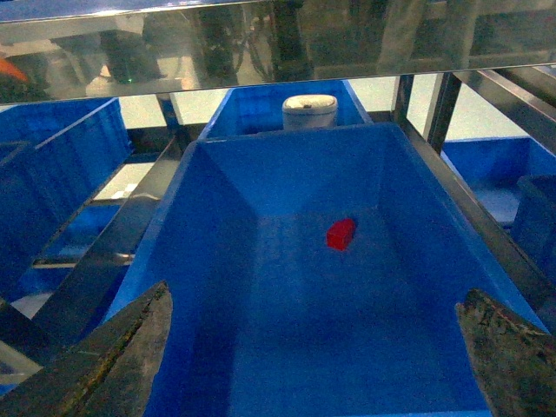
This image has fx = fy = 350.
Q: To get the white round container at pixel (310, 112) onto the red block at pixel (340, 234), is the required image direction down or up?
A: down
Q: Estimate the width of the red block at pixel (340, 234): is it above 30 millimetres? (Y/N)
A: Y
